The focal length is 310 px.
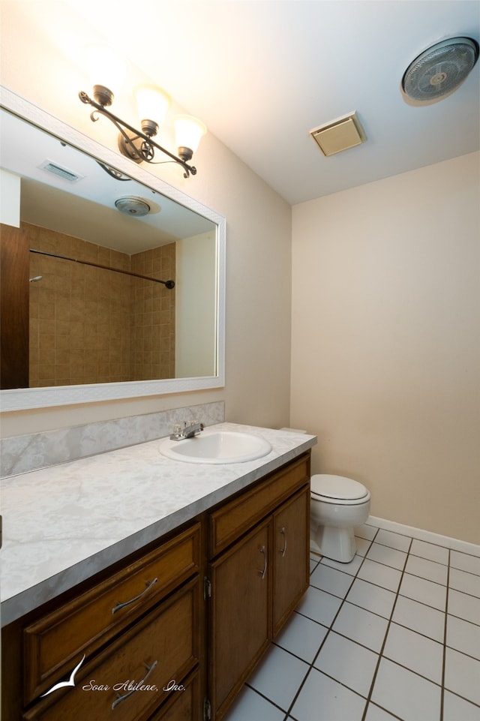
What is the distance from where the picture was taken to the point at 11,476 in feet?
3.10

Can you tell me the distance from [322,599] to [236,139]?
2.52 meters

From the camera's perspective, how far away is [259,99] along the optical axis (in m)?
1.53

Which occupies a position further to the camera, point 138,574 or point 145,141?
point 145,141

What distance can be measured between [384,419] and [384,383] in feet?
0.85

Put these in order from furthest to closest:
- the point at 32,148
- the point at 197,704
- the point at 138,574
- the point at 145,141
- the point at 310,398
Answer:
1. the point at 310,398
2. the point at 145,141
3. the point at 32,148
4. the point at 197,704
5. the point at 138,574

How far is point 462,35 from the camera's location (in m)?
1.21

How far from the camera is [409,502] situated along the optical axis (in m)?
2.11

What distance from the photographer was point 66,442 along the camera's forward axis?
1084 mm

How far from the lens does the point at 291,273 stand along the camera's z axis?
8.42 ft

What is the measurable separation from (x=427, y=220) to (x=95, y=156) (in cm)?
198

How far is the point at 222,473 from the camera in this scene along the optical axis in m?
1.01

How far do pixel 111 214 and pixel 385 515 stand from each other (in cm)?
247

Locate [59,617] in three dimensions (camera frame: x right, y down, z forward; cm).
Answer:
(-32, 46, 56)

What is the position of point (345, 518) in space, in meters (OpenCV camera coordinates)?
(0.60, 0.90, 1.76)

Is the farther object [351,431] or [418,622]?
[351,431]

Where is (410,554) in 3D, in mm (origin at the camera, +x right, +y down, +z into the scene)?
(1048, 1193, 1908)

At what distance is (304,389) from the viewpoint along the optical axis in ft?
8.27

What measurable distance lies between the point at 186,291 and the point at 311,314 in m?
1.24

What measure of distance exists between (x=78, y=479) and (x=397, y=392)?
1982mm

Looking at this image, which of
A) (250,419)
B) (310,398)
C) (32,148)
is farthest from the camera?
(310,398)

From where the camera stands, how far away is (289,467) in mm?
1309

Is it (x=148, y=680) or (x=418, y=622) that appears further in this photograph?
(x=418, y=622)
